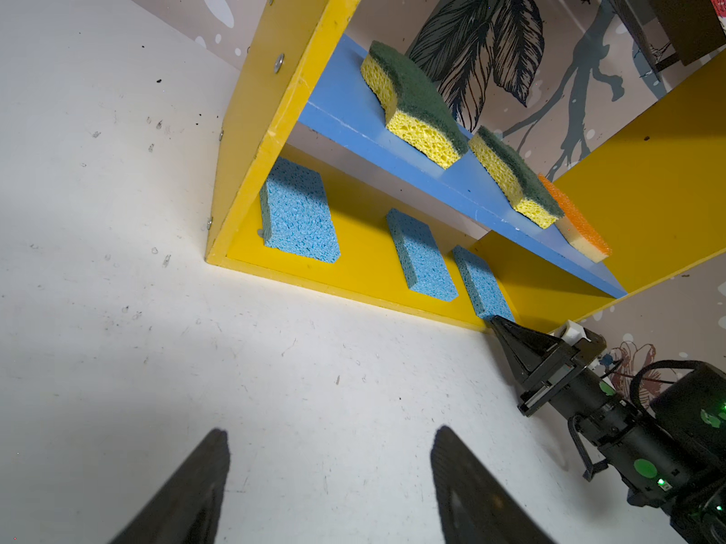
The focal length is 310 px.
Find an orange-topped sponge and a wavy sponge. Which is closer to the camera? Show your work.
Orange-topped sponge: pixel (582, 236), depth ≈ 35.7 cm
Wavy sponge: pixel (419, 119), depth ≈ 20.7 cm
Compare the depths: 20.7 < 35.7
Closer: wavy sponge
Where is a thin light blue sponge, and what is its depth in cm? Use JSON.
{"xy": [486, 295], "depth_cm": 44.2}
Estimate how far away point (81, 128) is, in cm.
24.8
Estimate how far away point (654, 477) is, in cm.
28.6
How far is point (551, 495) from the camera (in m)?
0.322
